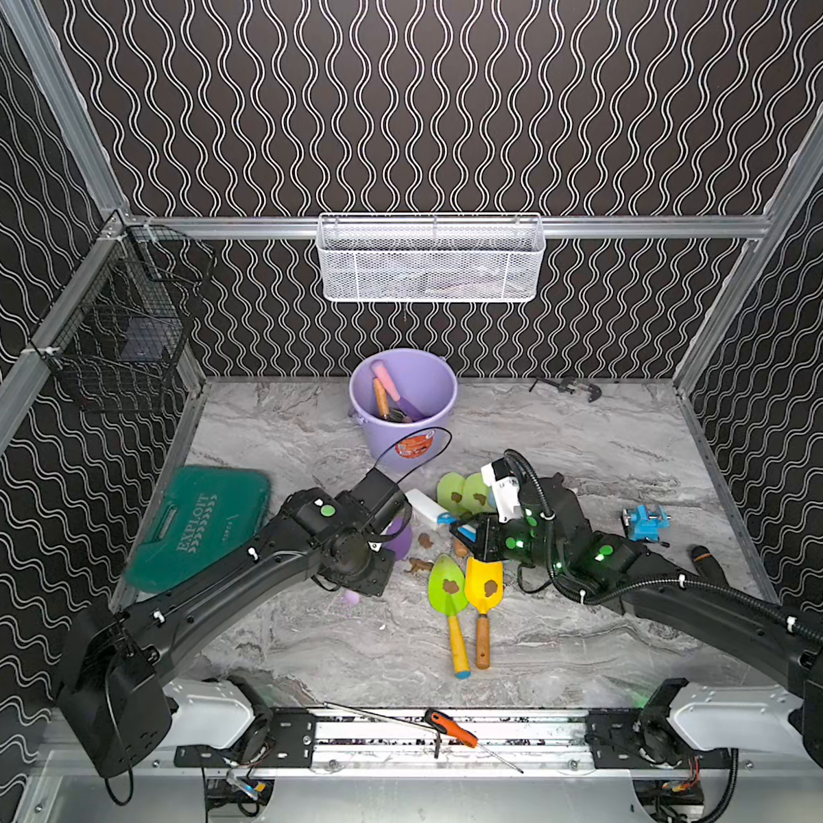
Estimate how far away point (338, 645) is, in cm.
85.4
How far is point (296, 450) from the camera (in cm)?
109.9
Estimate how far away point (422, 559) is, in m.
0.945
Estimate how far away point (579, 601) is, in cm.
59.3
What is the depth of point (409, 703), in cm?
79.6
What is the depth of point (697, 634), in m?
0.517
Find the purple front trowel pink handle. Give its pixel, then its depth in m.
(410, 410), 1.128 m
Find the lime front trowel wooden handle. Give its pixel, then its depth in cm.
(382, 397), 104.1 cm
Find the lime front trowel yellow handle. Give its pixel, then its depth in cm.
(446, 587), 90.9 cm
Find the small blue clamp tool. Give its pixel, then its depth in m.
(647, 525), 0.944 m
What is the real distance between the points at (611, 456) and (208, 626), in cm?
89.9
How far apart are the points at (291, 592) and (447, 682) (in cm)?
30.5
